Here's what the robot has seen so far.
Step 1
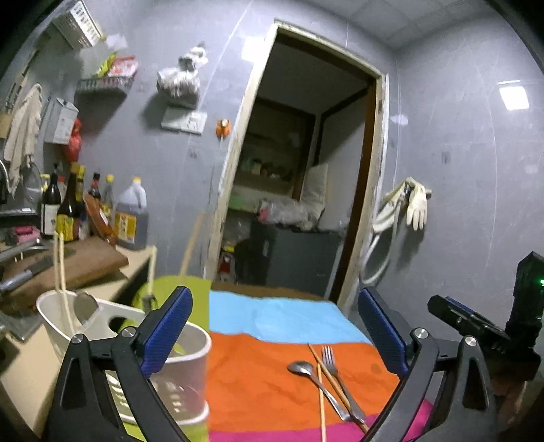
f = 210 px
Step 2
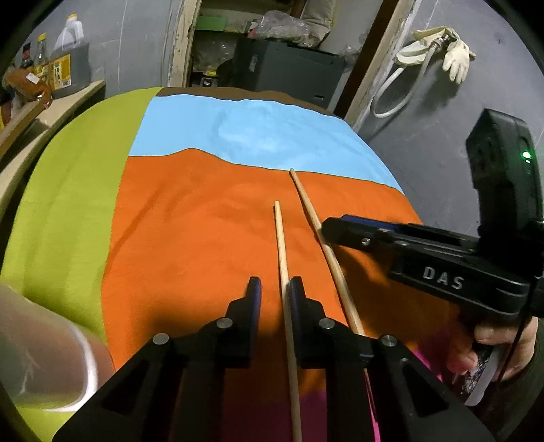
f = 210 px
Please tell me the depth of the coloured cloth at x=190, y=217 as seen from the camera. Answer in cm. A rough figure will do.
Approximately 14 centimetres.
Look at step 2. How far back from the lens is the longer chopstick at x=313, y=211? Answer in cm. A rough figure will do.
I'd estimate 17 centimetres.
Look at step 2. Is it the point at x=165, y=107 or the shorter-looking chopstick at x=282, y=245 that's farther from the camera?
The point at x=165, y=107, it's more distant.
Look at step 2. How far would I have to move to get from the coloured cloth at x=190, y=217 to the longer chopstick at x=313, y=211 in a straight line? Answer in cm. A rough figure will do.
Approximately 10 centimetres.
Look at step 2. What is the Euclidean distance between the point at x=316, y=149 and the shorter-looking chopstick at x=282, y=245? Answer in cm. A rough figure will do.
approx 15 centimetres
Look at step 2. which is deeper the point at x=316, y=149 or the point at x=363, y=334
The point at x=316, y=149 lies farther out.
